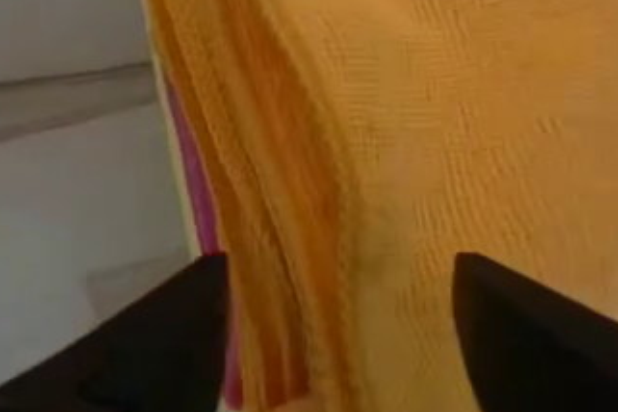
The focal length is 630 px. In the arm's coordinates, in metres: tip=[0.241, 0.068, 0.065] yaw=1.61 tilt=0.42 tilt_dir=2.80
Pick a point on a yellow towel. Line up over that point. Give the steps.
Yellow towel: pixel (507, 24)
Spot straight below the gripper: (324, 272)
Gap right in the image ≈ 0.049 m
Gap up in the image ≈ 0.058 m
Image right, in the arm's axes = (cos(yaw), sin(yaw)) = (cos(1.61), sin(1.61)) = (-0.039, 0.999)
Image up, in the arm's axes = (-sin(yaw), cos(yaw)) = (-0.999, -0.039)
Move = gap right × image right + gap up × image up = 0.049 × (-0.039, 0.999) + 0.058 × (-0.999, -0.039) = (-0.060, 0.047) m
Target = tip + move = (0.241, 0.068) + (-0.060, 0.047) = (0.181, 0.115) m
Length of the move = √((-0.060)² + 0.047²) = 0.076 m
Lined up to begin with (within 0.02 m)? 0.076 ≥ 0.02, so no
